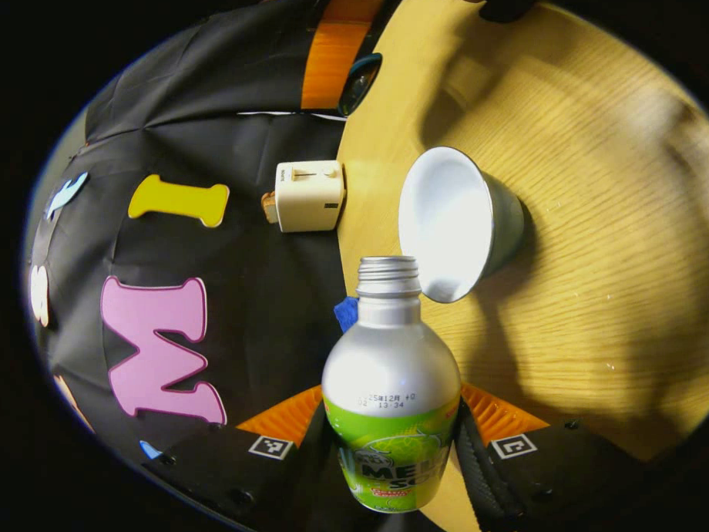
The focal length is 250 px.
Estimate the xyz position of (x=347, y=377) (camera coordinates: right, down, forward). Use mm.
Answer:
(-4, 45, 81)

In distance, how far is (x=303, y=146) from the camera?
56.6 centimetres

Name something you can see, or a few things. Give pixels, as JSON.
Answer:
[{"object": "white teacup", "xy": [457, 220]}, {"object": "cream toaster", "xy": [308, 195]}, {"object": "wooden table", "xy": [593, 299]}]

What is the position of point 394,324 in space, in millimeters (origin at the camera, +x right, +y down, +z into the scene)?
(14, 24, 87)

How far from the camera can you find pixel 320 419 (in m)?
0.087

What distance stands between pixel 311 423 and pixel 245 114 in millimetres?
732

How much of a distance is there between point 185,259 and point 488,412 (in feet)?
2.043

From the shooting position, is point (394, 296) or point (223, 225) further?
point (223, 225)

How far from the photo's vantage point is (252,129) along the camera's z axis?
1.689 feet

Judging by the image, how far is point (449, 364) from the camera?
8.2 centimetres

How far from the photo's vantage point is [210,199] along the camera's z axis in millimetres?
521

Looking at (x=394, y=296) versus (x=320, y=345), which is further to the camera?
(x=320, y=345)

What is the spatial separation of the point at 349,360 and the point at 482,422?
0.064 metres

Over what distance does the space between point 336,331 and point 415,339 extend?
1.504 ft

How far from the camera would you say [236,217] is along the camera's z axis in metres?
0.547

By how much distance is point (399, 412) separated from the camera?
0.228 ft

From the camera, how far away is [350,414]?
7.6cm

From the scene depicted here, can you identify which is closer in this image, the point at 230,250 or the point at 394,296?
the point at 394,296
